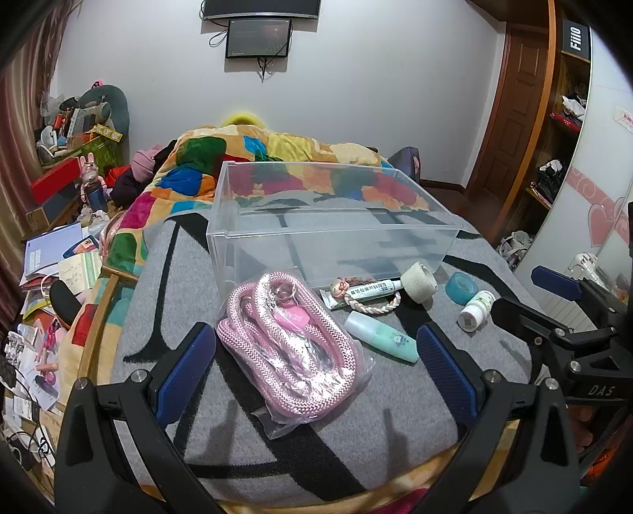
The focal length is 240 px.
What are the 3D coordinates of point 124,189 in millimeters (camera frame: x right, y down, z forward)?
(-764, -265, 718)

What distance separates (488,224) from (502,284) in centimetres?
210.1

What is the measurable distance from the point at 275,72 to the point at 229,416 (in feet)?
5.75

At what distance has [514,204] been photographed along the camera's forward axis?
1.09 metres

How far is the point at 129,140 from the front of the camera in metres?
1.24

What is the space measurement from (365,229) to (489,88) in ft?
8.56

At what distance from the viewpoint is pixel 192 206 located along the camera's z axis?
0.55 metres

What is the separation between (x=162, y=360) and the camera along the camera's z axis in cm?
6.8

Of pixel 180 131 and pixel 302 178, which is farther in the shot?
pixel 180 131

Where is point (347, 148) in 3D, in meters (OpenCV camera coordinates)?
(0.121, -0.431, 0.903)

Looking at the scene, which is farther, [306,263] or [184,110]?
[184,110]

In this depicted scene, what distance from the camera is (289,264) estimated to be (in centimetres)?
20.8

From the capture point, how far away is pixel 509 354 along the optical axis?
0.19 meters

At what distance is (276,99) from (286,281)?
1646 mm

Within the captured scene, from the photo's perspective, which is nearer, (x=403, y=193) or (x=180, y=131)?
(x=403, y=193)

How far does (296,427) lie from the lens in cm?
13.5

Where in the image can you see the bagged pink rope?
(291, 348)

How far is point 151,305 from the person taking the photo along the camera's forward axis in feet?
0.62
